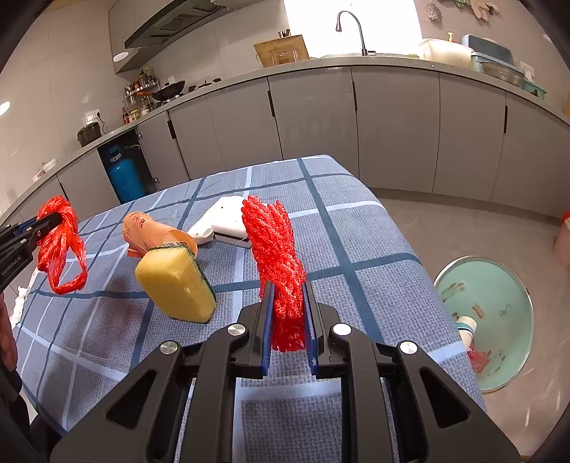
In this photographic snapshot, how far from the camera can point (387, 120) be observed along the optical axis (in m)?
0.87

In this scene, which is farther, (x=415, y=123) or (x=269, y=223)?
(x=415, y=123)

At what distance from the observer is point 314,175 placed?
0.37 metres

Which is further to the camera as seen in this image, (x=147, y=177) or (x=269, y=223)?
(x=147, y=177)

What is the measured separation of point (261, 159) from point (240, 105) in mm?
352

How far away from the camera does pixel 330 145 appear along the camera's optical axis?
1068 mm

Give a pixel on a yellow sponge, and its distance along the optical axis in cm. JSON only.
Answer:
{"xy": [175, 285], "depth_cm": 14.6}

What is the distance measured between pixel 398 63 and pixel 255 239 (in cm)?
105.1

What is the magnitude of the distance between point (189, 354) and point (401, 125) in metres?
1.13

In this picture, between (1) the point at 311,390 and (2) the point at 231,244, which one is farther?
(2) the point at 231,244

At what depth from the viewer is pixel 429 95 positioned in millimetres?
695

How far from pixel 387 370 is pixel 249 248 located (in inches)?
8.16

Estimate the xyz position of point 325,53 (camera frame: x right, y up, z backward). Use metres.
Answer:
(0.276, 1.261, -1.132)

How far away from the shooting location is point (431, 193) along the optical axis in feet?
3.30

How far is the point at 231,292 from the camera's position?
0.20 metres

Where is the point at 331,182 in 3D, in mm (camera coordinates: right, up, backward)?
(73, 83, -341)

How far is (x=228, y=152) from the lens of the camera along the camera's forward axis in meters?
1.31

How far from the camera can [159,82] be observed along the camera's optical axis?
1642 mm
